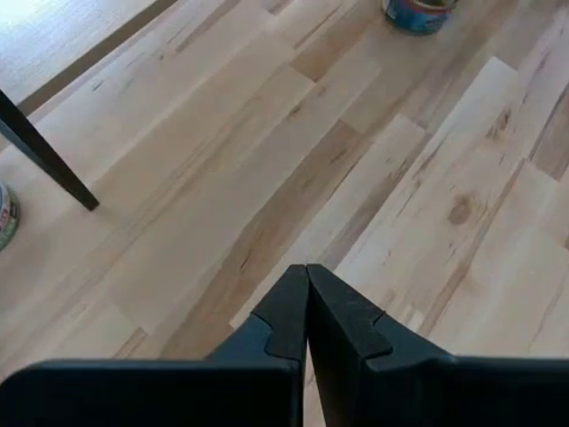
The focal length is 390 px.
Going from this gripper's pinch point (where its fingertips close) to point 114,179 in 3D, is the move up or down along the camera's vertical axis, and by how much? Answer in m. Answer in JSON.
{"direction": "up", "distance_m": 0.052}

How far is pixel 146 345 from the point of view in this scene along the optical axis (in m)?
0.310

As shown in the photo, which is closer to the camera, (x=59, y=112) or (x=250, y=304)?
(x=250, y=304)

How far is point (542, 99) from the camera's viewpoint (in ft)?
1.450

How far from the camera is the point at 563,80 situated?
1.493ft

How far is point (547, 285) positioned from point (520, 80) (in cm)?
23.8

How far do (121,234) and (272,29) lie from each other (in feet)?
0.916

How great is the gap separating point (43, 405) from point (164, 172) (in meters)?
0.344

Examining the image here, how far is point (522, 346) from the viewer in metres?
0.342

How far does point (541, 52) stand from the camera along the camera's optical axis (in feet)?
1.530

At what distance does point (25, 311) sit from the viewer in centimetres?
30.8

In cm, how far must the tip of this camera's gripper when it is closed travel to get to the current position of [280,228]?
24.6

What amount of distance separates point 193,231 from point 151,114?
5.17 inches

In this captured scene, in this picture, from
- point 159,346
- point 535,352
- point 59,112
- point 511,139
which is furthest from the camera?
point 511,139

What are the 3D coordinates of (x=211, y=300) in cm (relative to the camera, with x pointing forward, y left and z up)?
(32.7, 6.3, -7.5)

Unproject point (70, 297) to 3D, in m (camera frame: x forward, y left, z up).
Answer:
(0.315, 0.180, -0.070)

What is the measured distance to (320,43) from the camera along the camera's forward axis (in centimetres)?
43.5

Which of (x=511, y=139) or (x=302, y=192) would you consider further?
(x=511, y=139)

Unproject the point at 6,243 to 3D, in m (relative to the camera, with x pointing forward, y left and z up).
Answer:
(0.321, 0.240, -0.026)

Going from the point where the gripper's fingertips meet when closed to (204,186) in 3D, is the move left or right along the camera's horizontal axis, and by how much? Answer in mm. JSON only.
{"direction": "left", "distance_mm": 83}

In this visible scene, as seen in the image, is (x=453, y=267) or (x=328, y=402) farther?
(x=453, y=267)

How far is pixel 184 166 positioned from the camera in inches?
14.40

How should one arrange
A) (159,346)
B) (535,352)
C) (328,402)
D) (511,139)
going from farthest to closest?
(511,139), (535,352), (159,346), (328,402)

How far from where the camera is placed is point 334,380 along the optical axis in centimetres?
7.5

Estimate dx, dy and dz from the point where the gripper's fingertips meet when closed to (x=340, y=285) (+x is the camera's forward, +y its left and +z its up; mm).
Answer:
(-20, -6, 3)

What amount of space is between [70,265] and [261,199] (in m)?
0.177

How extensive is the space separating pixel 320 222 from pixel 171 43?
253 mm
